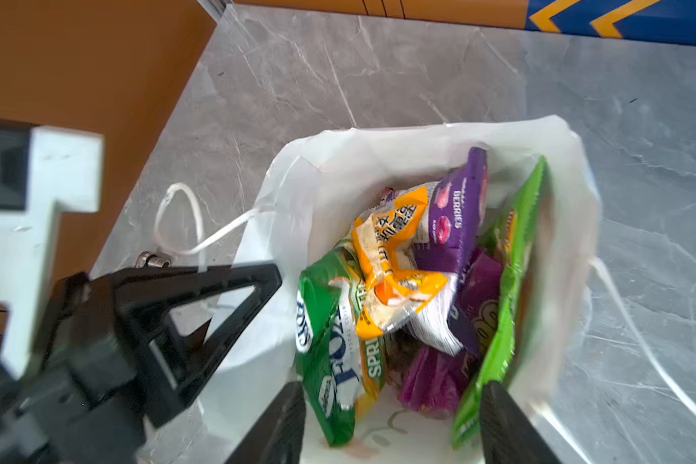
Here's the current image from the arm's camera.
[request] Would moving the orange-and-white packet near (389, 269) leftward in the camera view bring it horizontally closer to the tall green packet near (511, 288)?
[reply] No.
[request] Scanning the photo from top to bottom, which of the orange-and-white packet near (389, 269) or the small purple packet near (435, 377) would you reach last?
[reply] The small purple packet.
